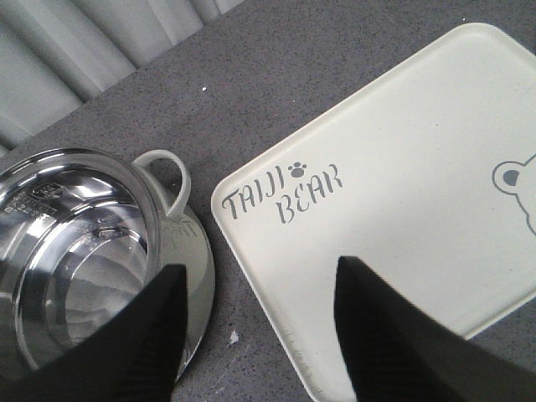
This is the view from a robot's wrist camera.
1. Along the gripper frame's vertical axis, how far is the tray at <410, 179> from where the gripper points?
Move the gripper 0.083 meters down.
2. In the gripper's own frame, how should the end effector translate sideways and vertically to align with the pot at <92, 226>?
It's 0.178 meters left and 0.143 meters down.
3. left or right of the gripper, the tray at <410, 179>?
I'd say right.
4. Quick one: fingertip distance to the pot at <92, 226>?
I estimate 0.386 meters.
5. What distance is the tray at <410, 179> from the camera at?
Depth: 0.428 meters.
